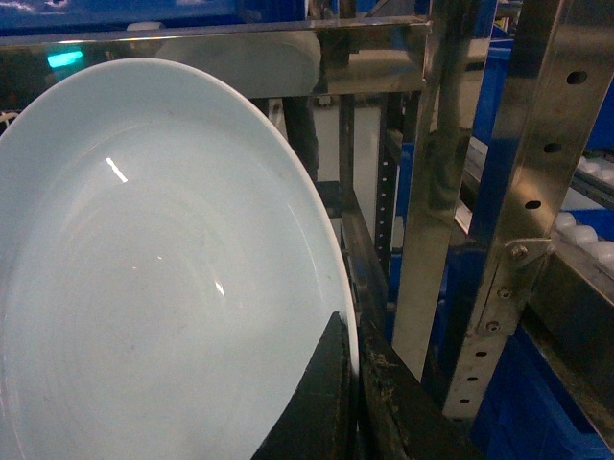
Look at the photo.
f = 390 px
Checking: how far is point (488,436) from my camera right now? No need to be exact.
Depth: 0.65m.

Between point (583,445) and point (245,407), what's the distance? No need to be exact.
They're about 0.47m apart.

Q: distance between point (120,226) and point (40,295)? No need to be exact.
About 0.05m.

Which is closer: point (517,138), point (460,34)?
Point (460,34) is nearer.

How far away from the viewer does point (40,295) sit? No need to be exact.
Somewhere near 0.15m.

Point (245,407) — depth? No need to be exact.
I'd estimate 0.11m.

